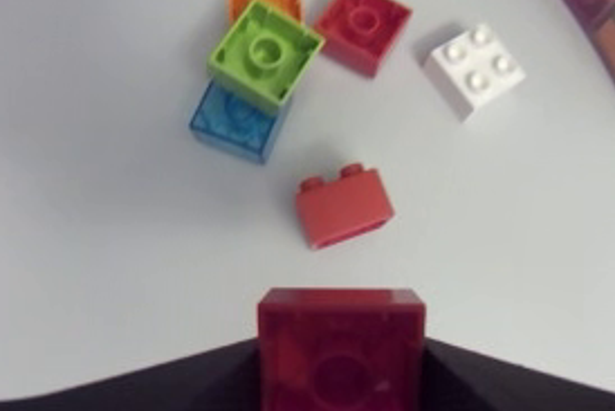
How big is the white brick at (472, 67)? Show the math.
True span: about 3.2 cm
Edge pixels: (453, 38), (494, 100)
Span in pixels = sqrt((494 - 453)^2 + (100 - 38)^2) = 74 px
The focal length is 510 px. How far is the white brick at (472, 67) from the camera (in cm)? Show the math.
Depth = focal length * true span / span in pixels = 510 * 3.2 / 74 = 22.1 cm
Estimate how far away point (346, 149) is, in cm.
21.8
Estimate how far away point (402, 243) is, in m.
0.21
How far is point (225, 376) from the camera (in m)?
0.07
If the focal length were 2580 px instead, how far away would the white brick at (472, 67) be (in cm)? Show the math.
Depth = focal length * true span / span in pixels = 2580 * 3.2 / 74 = 111.6 cm
